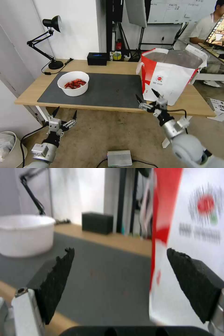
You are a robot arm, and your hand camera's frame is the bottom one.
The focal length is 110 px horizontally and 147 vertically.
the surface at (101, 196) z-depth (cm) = 84.1
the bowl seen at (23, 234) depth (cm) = 39.1
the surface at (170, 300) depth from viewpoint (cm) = 21.5
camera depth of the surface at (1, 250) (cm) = 42.0
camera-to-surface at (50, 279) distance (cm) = 8.1
